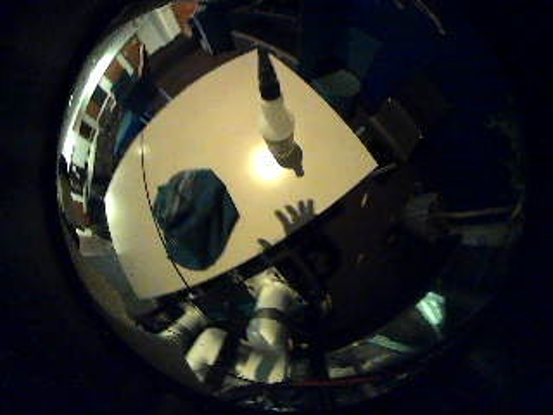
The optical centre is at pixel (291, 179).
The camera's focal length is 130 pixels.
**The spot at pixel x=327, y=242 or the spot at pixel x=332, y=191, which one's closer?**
the spot at pixel x=332, y=191

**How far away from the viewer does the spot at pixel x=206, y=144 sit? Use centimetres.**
40.9 centimeters

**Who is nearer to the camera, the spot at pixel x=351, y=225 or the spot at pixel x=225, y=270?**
the spot at pixel x=225, y=270

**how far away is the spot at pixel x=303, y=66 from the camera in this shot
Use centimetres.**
93.9 centimeters

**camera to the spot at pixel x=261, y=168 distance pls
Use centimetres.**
39.0 centimeters

